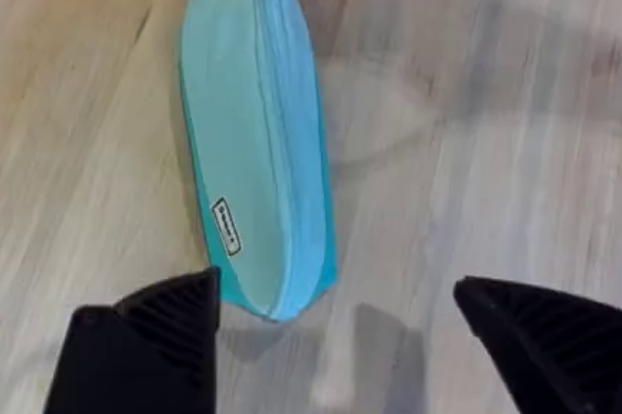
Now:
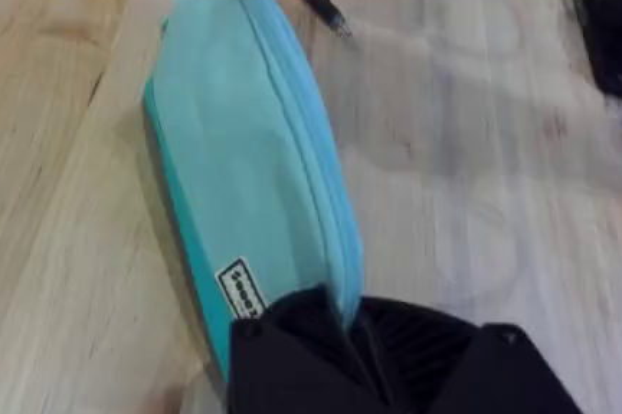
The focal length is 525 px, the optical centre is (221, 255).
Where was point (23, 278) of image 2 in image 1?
[75, 194]
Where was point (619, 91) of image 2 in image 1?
out of view
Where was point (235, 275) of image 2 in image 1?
[221, 209]
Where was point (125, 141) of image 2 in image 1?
[163, 78]
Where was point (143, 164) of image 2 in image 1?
[175, 100]
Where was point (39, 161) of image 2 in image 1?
[91, 96]
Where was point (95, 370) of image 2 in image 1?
[124, 268]
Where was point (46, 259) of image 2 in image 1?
[93, 180]
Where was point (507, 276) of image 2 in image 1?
[500, 216]
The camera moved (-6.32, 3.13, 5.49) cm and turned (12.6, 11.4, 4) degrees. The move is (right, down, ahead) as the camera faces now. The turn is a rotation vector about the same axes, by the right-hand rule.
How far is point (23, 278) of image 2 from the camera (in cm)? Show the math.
In image 1: (75, 194)
Lens distortion: small
Corrected for the turn = (75, 194) rotated by (-12.6, -11.4, -4) degrees = (-46, 325)
Parallax in x = -46 - 23 = -69 px
Pixels from centre = -46 - 221 = -267 px
Depth = (focal length * move right - pixels from centre * move ahead) / parallax = (525 * (-6.32) - (-267) * 5.49) / (-69) = (-3318 - (-1465.83)) / (-69) = -1852.17 / (-69) = 26.8 cm
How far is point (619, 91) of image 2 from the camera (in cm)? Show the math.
In image 1: out of view, so can't triangulate
Depth ≈ 43.1 cm
